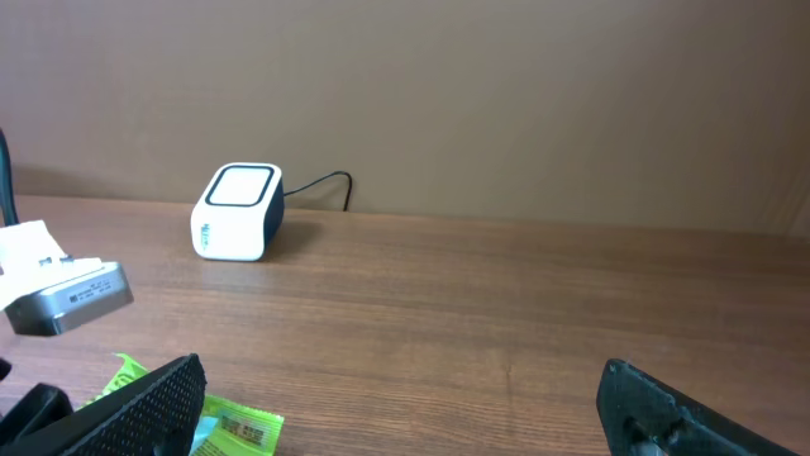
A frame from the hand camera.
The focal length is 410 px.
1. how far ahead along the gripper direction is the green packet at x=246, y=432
12.1cm.
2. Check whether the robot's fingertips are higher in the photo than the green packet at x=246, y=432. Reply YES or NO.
YES.
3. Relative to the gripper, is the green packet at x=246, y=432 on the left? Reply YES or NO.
YES.
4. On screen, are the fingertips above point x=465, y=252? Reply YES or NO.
NO.
